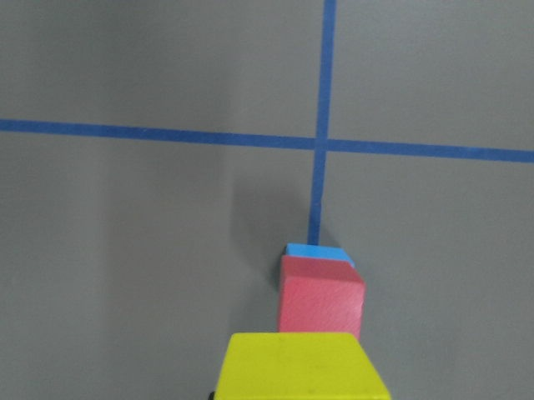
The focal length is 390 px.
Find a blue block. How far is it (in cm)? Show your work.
Pixel: (294, 249)
Opposite edges: (286, 246), (350, 258)
Apparent size = sqrt((350 - 286)^2 + (258 - 246)^2) = 65 px
True size ≈ 4.6 cm
Depth = focal length * true size / apparent size = 390 * 4.6 / 65 = 27.6 cm
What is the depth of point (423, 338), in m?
0.296
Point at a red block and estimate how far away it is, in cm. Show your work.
Pixel: (321, 291)
Opposite edges: (280, 293), (363, 300)
Apparent size = sqrt((363 - 280)^2 + (300 - 293)^2) = 83 px
True size ≈ 4.5 cm
Depth = focal length * true size / apparent size = 390 * 4.5 / 83 = 21.1 cm
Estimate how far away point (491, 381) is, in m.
0.298
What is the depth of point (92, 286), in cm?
29.3
